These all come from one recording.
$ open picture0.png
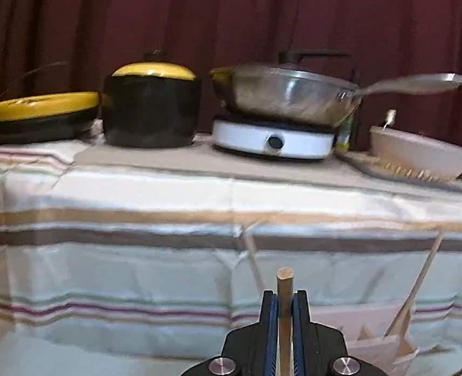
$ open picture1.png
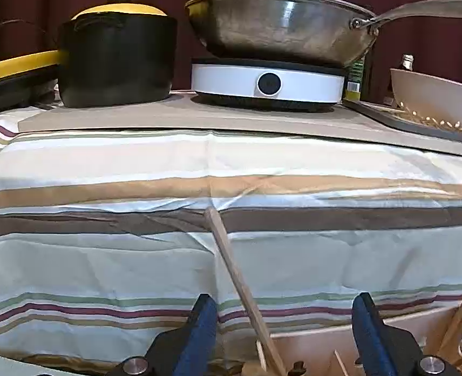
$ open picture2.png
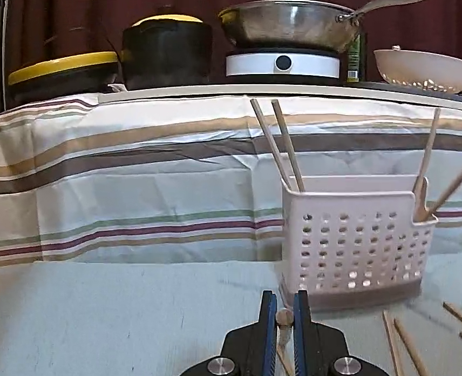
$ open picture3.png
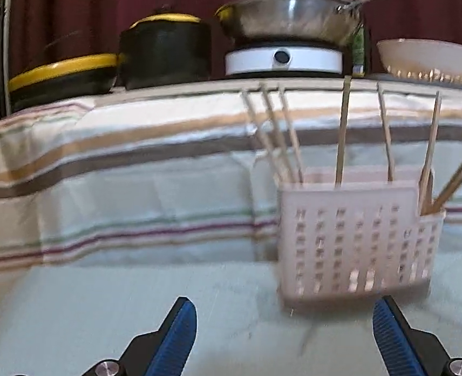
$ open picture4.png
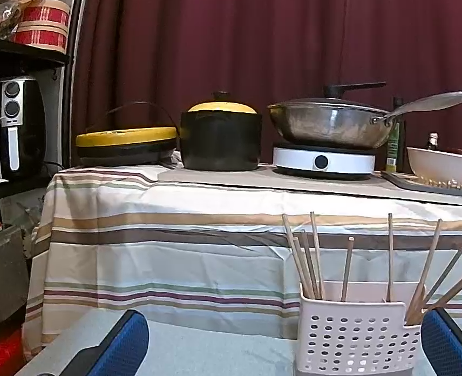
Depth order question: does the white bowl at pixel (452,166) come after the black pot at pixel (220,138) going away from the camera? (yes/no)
no
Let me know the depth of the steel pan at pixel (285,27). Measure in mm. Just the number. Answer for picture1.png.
394
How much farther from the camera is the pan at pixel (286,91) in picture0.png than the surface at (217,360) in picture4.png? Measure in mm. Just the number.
81
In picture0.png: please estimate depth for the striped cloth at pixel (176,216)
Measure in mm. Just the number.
487
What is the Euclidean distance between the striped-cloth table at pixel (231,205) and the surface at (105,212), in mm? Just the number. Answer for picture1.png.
142
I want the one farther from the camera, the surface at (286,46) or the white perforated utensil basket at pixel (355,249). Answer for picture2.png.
surface at (286,46)
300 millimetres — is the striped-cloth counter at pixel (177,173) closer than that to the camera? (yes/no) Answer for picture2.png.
no
